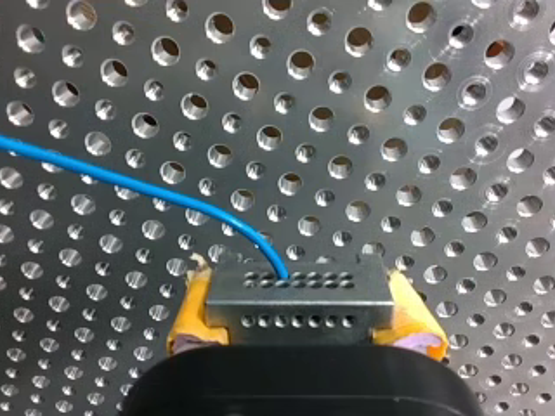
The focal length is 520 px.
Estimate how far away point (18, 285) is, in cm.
23.1
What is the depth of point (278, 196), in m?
0.200
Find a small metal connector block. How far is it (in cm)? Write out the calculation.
Position in the image: (321, 307)
Edges: (206, 308), (391, 298)
Apparent span = √((391 - 206)² + (308 - 298)²) = 185 px
Real span ≈ 3.8 cm
Distance from the camera = focal length · real span / apparent span = 520 · 3.8 / 185 = 10.7 cm
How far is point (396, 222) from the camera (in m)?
0.207
